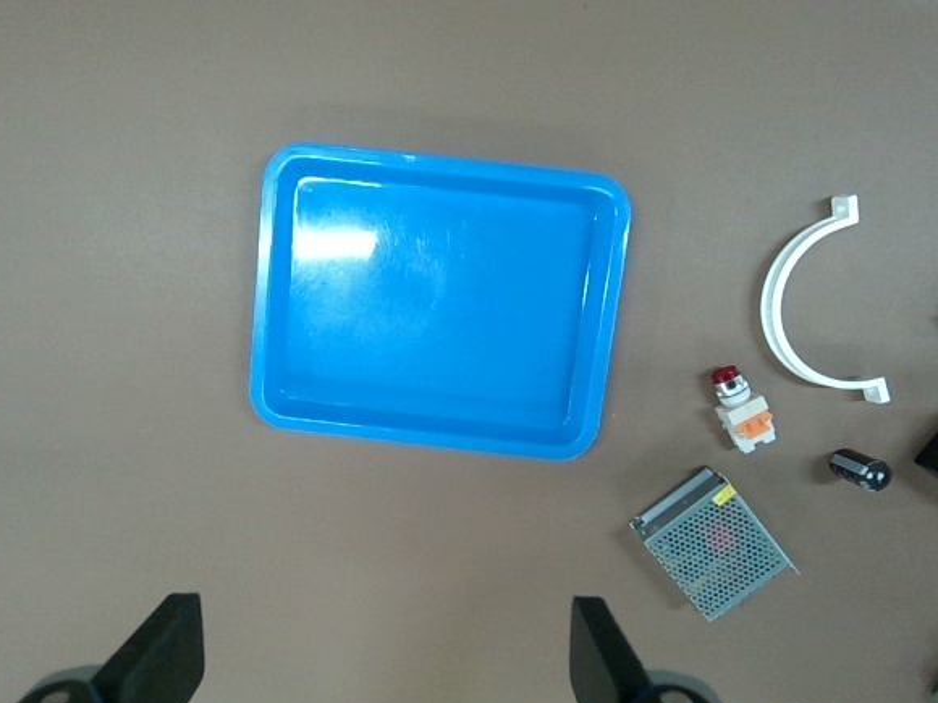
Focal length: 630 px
<question>Could a parallel gripper set to 20 centimeters close around the blue plastic tray? Format: JSON</question>
<answer>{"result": false}</answer>
<question>Now find how far the capacitor at (864, 469) is from the blue plastic tray at (437, 294). Answer in centimeters. Format: JSON</question>
<answer>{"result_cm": 43.1}</answer>
<question>camera to the blue plastic tray distance pls
Answer in centimeters. Format: JSON</question>
<answer>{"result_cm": 60.4}</answer>
